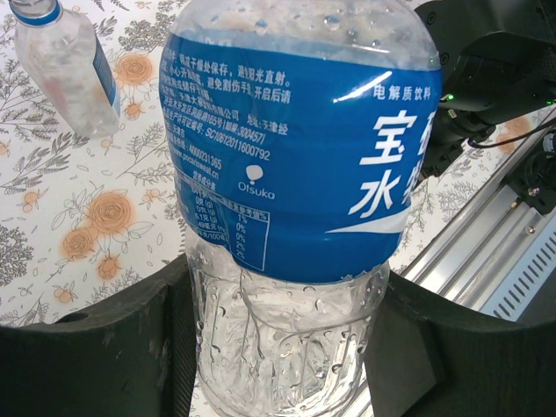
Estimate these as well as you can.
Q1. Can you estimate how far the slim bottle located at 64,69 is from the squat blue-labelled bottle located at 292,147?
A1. 28.3 cm

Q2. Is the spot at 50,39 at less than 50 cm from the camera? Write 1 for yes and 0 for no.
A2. 1

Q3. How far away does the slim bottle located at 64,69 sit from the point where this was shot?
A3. 26.5 cm

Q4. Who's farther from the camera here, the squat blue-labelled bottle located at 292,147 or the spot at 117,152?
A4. the spot at 117,152

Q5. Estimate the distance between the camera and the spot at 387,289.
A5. 9.5 cm

